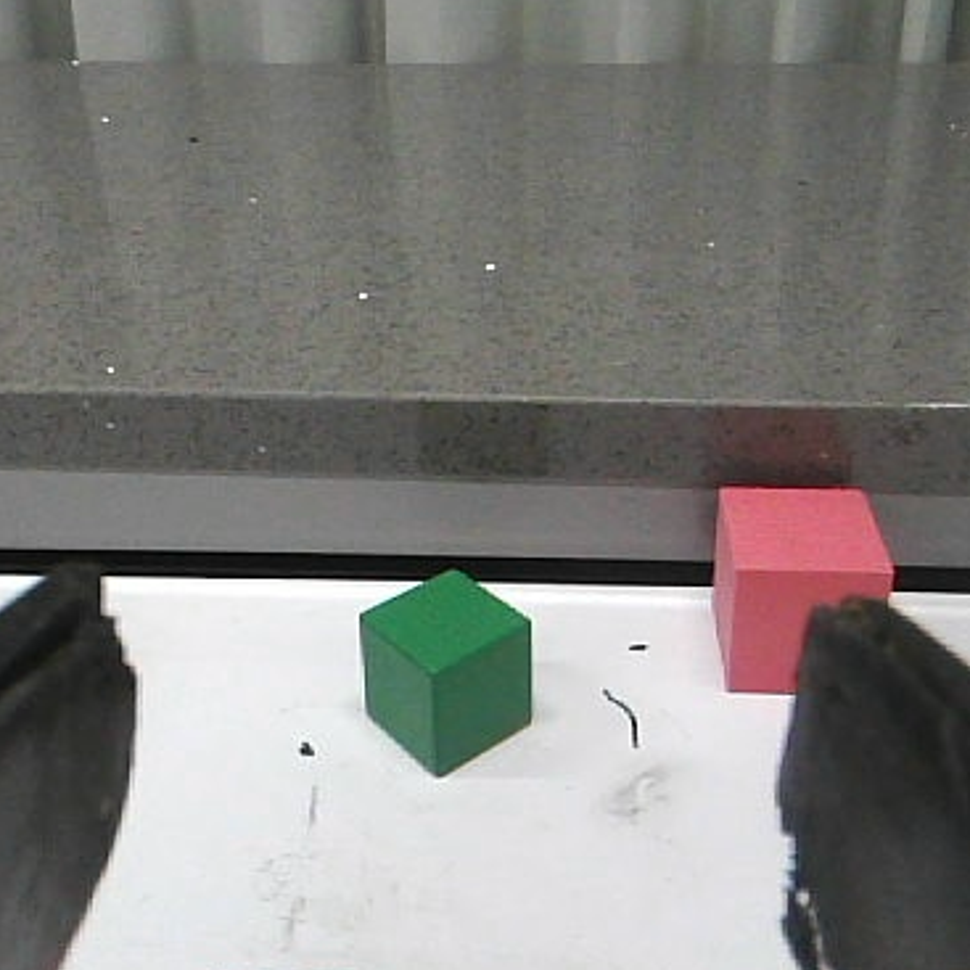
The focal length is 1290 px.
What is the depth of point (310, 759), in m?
0.494
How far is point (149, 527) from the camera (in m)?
0.599
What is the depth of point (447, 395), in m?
0.558
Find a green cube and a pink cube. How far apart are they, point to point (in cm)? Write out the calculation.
Green cube: at (447, 672), depth ≈ 46.8 cm
Pink cube: at (794, 551), depth ≈ 50.8 cm
Difference in the image plane ≈ 14.0 cm
Depth difference = 50.8 - 46.8 = 4.0 cm
Total distance = sqrt(difference in the image plane^2 + depth difference^2) = sqrt(14.0^2 + 4.0^2) = 14.6 cm
